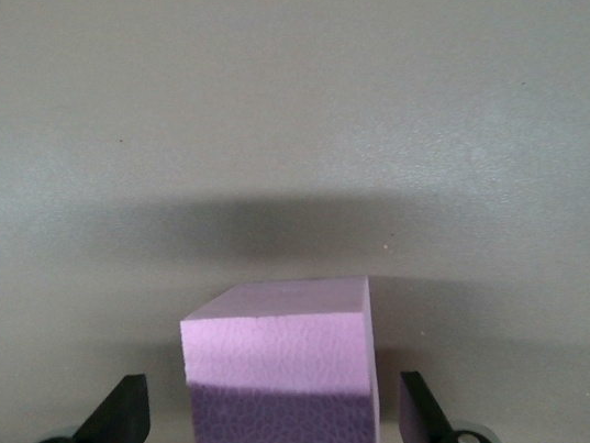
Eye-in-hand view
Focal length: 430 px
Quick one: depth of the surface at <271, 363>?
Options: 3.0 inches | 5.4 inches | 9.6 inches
5.4 inches
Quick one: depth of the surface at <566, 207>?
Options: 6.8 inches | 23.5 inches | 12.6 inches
6.8 inches
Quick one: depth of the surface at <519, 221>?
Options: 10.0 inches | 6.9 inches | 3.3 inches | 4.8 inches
6.9 inches
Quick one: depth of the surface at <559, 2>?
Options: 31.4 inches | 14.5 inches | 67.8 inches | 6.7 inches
6.7 inches
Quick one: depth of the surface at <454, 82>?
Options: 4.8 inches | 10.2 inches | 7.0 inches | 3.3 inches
7.0 inches
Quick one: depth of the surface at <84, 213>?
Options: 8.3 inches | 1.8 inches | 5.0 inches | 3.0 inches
8.3 inches
